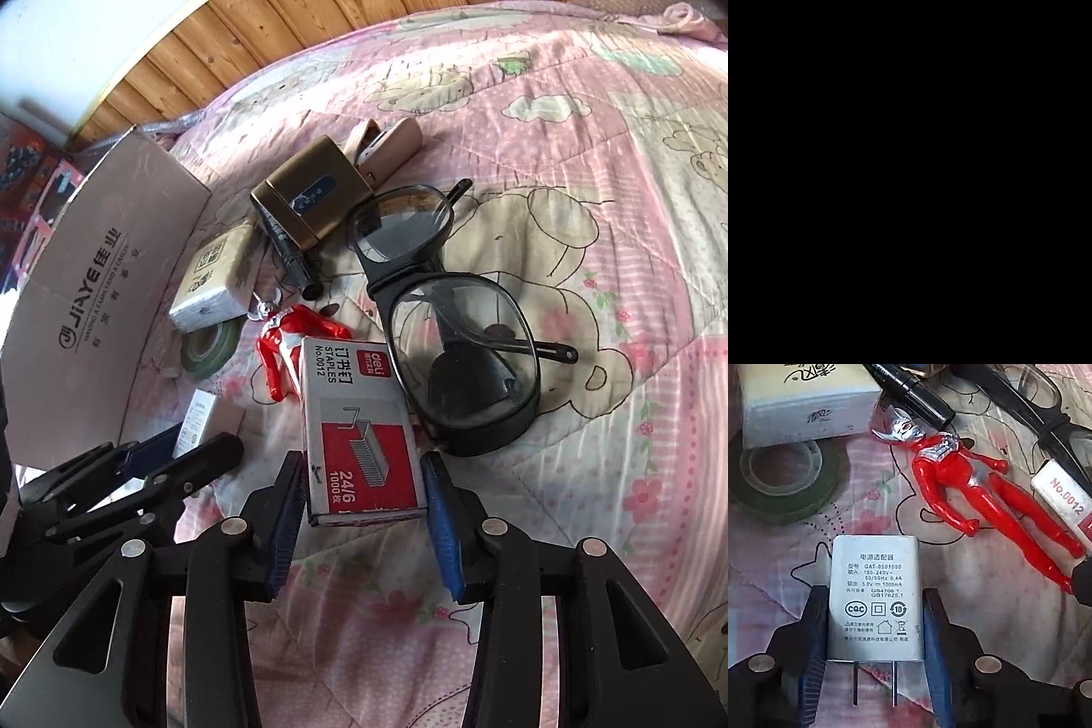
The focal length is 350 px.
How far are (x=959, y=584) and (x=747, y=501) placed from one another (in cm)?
9.0

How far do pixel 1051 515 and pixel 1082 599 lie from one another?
0.06 metres

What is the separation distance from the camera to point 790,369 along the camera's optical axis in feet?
0.39

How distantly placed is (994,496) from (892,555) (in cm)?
5.7

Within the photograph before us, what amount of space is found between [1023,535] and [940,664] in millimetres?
82

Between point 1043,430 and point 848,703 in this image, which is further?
point 1043,430

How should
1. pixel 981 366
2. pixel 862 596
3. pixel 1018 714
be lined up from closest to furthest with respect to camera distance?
pixel 1018 714 < pixel 862 596 < pixel 981 366

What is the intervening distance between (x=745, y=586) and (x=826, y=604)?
0.04 metres

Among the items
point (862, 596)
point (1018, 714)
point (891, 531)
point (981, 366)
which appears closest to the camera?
point (1018, 714)

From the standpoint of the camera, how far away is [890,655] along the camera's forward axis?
104mm

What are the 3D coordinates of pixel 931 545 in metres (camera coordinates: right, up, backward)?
(0.009, 0.000, -0.145)

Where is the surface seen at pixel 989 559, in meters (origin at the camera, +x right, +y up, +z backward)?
(0.034, -0.006, -0.151)

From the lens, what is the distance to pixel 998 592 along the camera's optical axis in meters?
0.15

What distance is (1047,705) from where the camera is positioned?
0.231 ft

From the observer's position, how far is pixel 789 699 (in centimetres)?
7.1

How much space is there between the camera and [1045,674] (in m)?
0.14

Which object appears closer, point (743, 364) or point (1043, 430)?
point (743, 364)

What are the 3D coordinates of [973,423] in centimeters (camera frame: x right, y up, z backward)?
(3.5, 6.5, -18.0)

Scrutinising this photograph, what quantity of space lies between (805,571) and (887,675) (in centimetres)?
4.8

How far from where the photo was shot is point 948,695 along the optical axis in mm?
78

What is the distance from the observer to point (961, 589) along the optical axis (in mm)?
143

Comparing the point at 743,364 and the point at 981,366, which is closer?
the point at 743,364

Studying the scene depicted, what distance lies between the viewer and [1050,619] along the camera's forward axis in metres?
0.15
